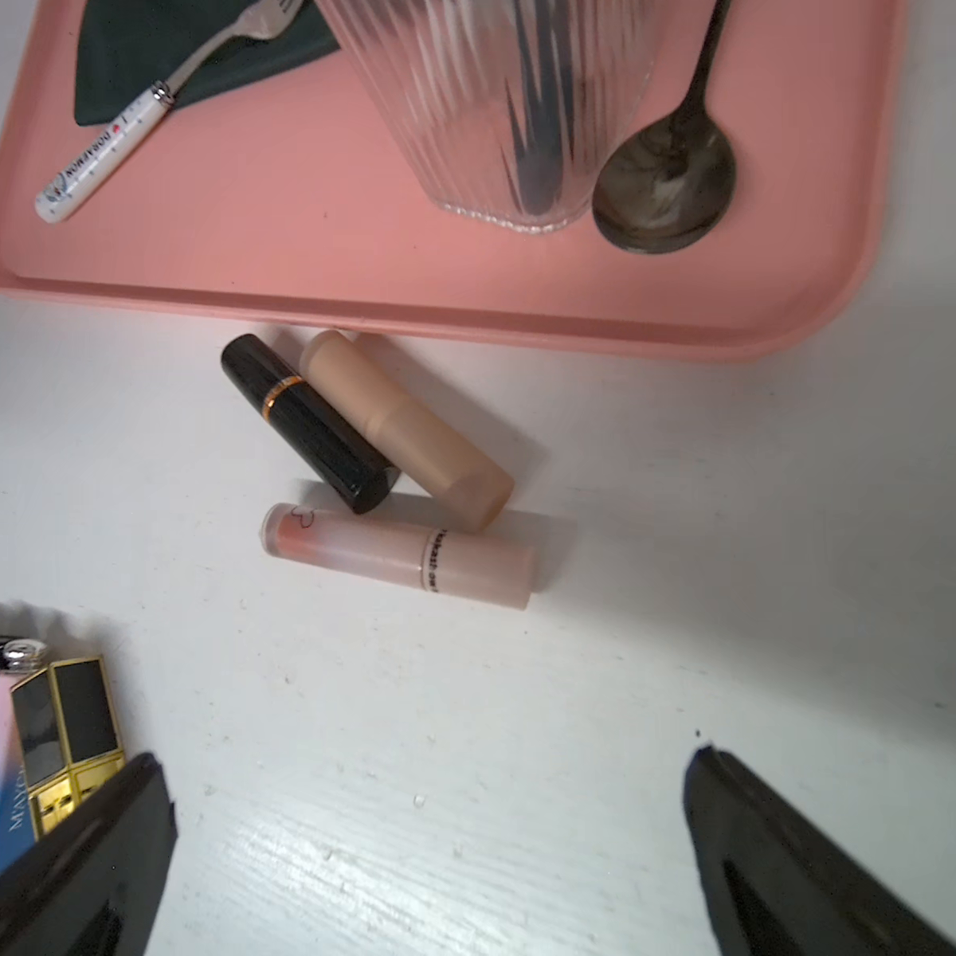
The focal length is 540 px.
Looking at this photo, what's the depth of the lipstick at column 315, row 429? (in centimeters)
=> Around 18.3 centimeters.
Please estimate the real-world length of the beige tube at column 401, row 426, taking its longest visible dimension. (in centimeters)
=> Looks like 8.5 centimeters.
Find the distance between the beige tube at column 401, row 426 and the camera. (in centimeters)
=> Around 17.3 centimeters.
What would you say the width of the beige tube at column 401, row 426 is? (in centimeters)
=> Maybe 1.9 centimeters.
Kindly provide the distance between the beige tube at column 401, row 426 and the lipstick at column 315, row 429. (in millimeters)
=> Best guess: 31 millimeters.
